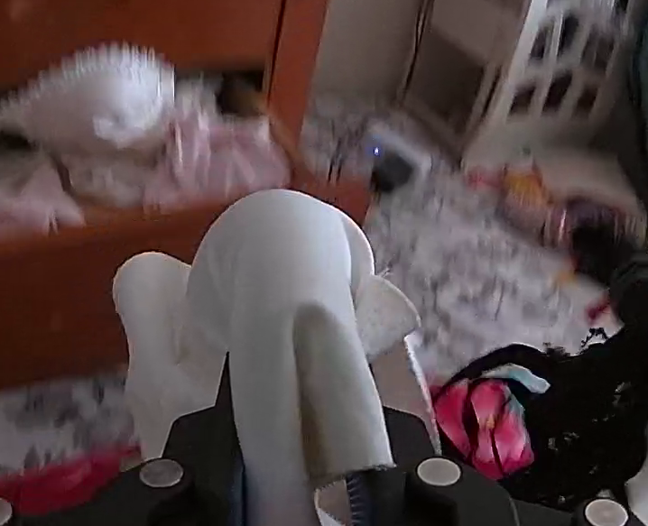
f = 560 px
Work out how far the white garment @ [275, 274] is from the camera's viewpoint. Report lengths in centimeters. Reply in plain English. -> About 11.1 cm.
Range to the bright red floral cloth @ [483, 419] (centimeters)? Reply in plain English. -> The bright red floral cloth @ [483, 419] sits about 36.1 cm away.
From where this photo was taken, how far away is the spot at pixel [323, 364] (centimeters)? Reply in plain English. -> It's about 9.7 cm away.
the depth at the spot at pixel [245, 175] (centimeters)? Reply in plain English. -> 46.6 cm from the camera.
I need to know which of the spot at pixel [364, 434] and the white shelf @ [564, 31] is farther from the camera. Reply in plain English. -> The white shelf @ [564, 31] is the more distant one.
how far away is the spot at pixel [193, 451] from the camera in this shot
Report lengths in centimeters. Reply in plain English. -> It's 8.9 cm away.
